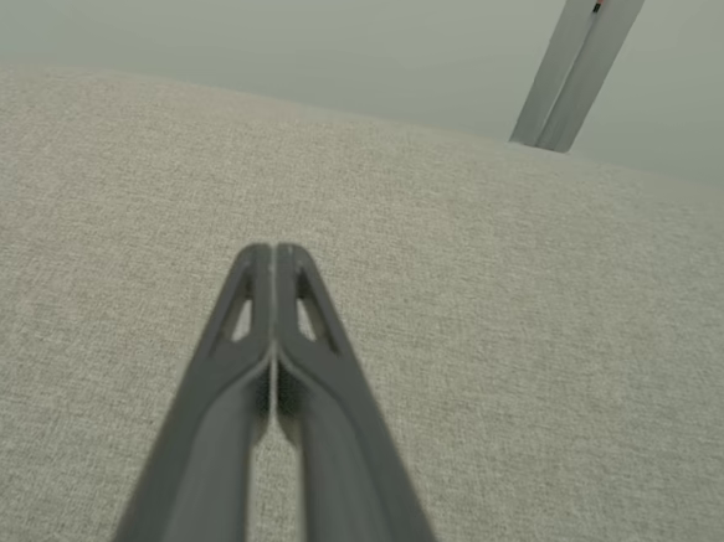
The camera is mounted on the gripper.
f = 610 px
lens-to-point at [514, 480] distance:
0.226 m
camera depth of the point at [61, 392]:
0.205 m
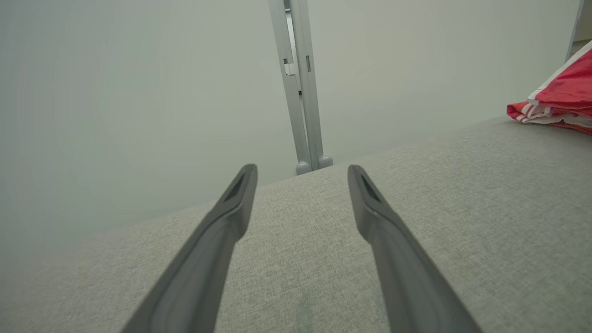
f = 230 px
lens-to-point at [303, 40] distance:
0.507 m
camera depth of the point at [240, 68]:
0.494 m
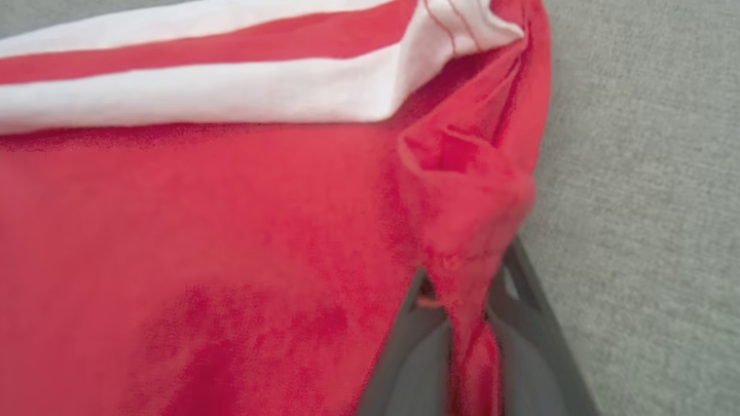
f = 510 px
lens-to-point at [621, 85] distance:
0.151 m
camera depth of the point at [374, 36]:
0.160 m
